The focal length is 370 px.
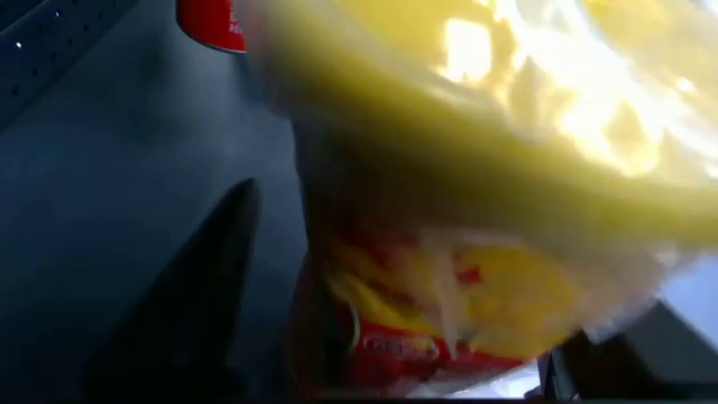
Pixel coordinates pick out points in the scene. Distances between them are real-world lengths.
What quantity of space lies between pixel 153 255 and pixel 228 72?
0.661 ft

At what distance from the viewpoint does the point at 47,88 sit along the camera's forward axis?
0.306 meters

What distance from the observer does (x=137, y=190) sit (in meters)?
0.254

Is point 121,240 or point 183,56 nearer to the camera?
point 121,240

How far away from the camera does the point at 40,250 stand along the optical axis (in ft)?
0.718

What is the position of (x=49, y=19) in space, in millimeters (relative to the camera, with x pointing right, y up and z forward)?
(-253, 158, 305)

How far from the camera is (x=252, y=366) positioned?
0.658 ft

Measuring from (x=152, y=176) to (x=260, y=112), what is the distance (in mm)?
105

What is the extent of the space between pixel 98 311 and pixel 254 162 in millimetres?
139

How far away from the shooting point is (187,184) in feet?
0.860

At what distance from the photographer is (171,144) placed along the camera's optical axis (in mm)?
284

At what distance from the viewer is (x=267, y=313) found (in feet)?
0.716

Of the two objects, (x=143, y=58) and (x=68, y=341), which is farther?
(x=143, y=58)

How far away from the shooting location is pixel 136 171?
264 mm

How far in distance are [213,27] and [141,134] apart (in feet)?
0.408

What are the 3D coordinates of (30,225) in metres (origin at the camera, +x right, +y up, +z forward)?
(-0.200, -0.009, 0.228)

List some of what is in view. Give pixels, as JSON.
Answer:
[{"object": "plastic-wrapped can", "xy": [506, 157]}]
